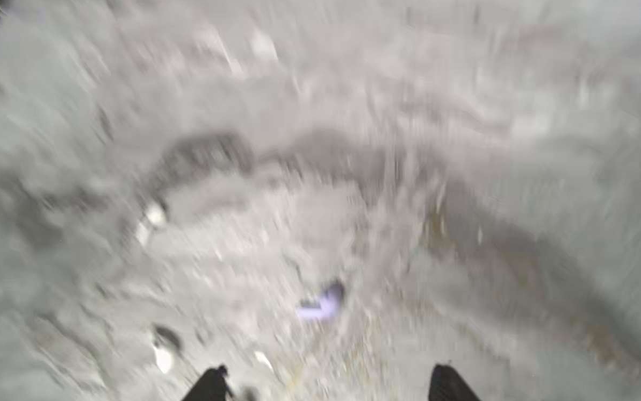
Can you tell if pixel 429,382 is closer to the camera than pixel 268,88? Answer: yes
Figure out whether pixel 115,16 or pixel 408,19 is nearer the camera. Answer: pixel 408,19
I'm trying to figure out if pixel 585,141 or pixel 241,265 is closer to the camera. Which? Answer: pixel 585,141
